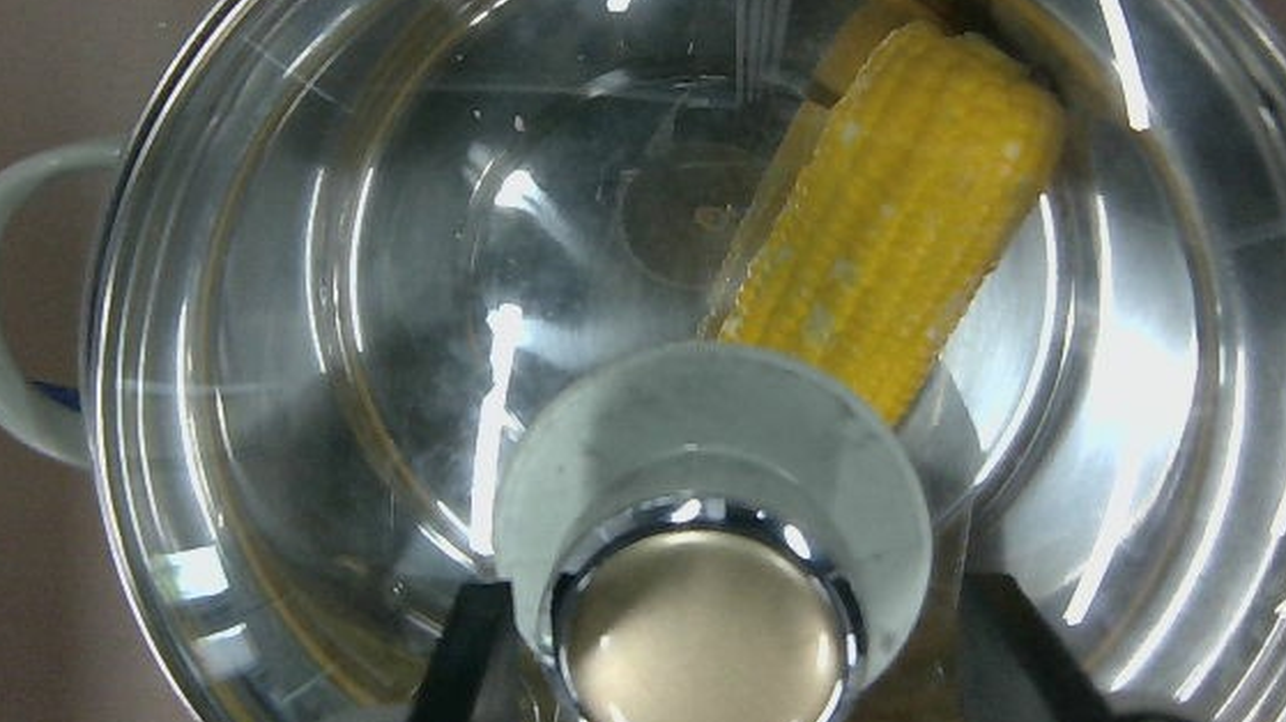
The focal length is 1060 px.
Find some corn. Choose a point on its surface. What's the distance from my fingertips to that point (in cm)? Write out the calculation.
Where the fingertips would meet: pixel (736, 633), depth ≈ 16.0 cm
Corn: pixel (935, 155), depth ≈ 22.7 cm
Ahead = object depth − fingertip depth = 22.7 − 16.0 = 6.7 cm
Right of the fingertips ≈ 4.7 cm
Down from the fingertips ≈ -7.7 cm
Distance = √(ahead² + right² + down²) = √(6.7² + 4.7² + (-7.7)²) = 11.2 cm
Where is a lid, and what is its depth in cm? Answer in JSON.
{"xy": [445, 171], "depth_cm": 27.9}
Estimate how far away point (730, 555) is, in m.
0.144
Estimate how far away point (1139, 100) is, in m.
0.200
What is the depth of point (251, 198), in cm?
21.8
